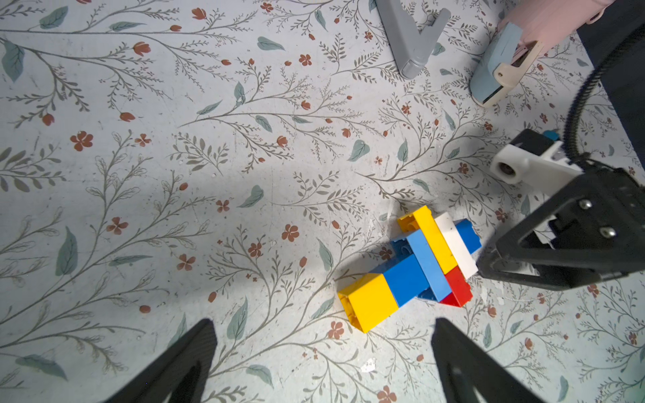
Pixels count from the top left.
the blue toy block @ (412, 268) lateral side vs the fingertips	Right.
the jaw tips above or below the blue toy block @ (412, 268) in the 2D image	Below.
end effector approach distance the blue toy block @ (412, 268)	0.097 m.
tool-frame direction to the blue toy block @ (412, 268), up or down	Down.
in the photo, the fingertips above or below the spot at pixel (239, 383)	Above.
